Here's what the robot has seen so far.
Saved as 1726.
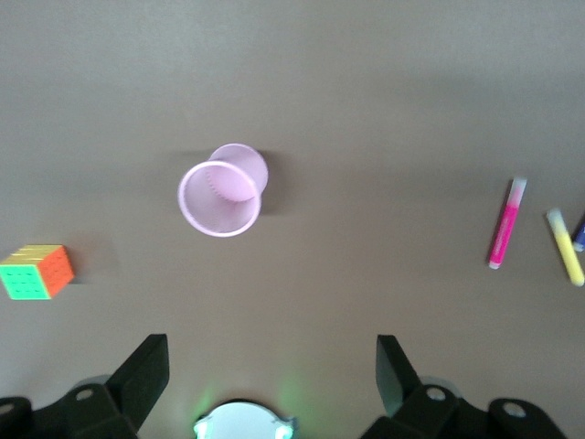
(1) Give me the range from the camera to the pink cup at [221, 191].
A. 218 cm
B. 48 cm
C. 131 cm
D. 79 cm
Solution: B
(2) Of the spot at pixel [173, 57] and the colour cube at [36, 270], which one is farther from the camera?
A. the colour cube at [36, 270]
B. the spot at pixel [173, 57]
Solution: A
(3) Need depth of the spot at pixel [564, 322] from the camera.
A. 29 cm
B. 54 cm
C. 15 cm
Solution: B
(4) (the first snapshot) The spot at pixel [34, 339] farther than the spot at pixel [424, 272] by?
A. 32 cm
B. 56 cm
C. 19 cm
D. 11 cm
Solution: D
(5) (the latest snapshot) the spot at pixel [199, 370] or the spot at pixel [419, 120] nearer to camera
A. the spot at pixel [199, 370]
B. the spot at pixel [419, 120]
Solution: B
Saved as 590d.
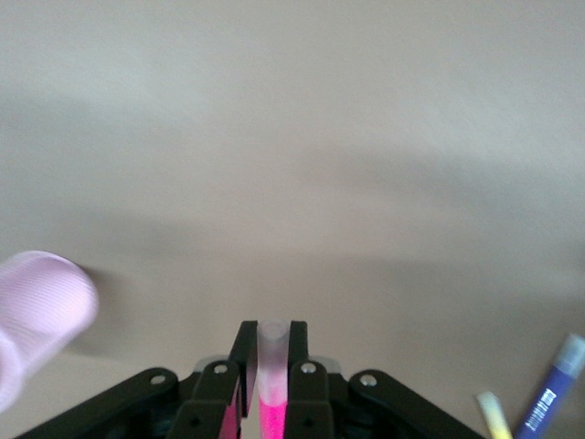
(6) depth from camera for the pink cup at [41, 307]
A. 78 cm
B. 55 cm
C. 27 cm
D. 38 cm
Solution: C
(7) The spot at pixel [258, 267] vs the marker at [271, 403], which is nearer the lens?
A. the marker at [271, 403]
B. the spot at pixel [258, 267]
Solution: A
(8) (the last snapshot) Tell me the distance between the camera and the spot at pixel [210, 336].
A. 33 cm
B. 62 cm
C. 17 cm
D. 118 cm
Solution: A
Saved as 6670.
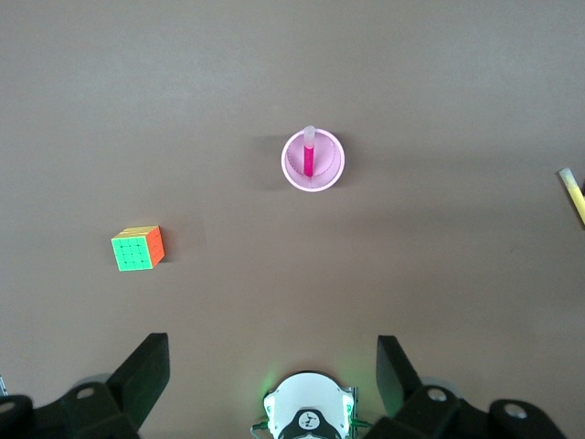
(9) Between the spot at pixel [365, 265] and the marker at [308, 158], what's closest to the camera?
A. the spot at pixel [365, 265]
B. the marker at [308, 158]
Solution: B
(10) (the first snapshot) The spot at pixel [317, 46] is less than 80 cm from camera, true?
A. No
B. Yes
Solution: B
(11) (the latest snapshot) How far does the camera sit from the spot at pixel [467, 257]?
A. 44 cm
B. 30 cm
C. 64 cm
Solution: C
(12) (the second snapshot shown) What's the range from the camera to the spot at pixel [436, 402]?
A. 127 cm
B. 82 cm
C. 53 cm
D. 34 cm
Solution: D
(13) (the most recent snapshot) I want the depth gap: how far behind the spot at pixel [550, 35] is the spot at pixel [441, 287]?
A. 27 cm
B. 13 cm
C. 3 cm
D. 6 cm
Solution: B
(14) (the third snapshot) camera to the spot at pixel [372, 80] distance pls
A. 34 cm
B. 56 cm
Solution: B
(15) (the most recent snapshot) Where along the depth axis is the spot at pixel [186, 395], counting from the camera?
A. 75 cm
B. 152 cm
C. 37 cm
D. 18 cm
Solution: A
